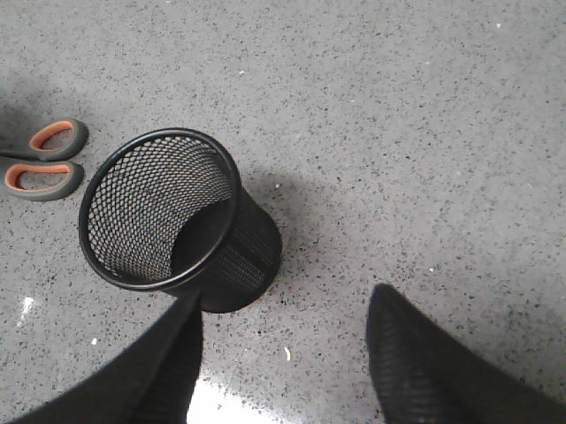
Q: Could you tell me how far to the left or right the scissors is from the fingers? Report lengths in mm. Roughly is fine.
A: Left by 235 mm.
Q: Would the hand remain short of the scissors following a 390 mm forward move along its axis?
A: No.
